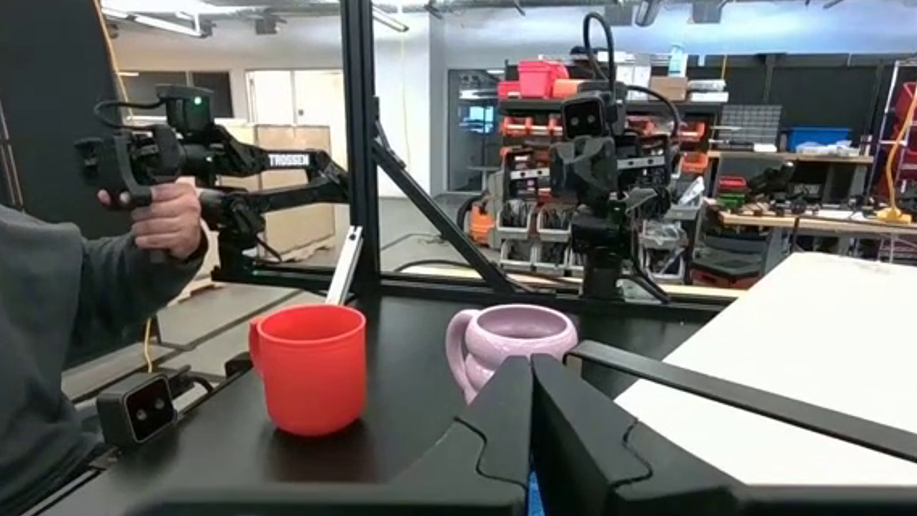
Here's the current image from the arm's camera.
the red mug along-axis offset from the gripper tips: 25.9 cm
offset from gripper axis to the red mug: 13.6 cm to the left, 15.6 cm down
